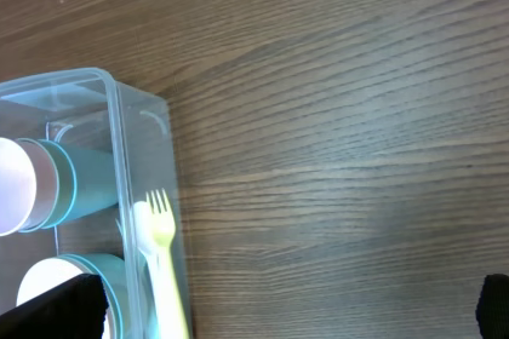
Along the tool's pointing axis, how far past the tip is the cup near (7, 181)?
7.4 in
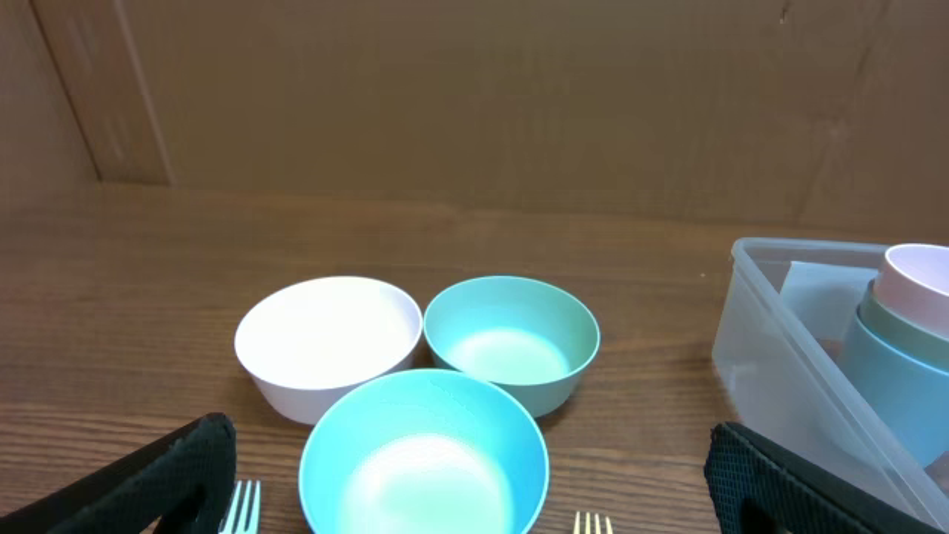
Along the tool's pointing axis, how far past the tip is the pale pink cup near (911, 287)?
5.8 in
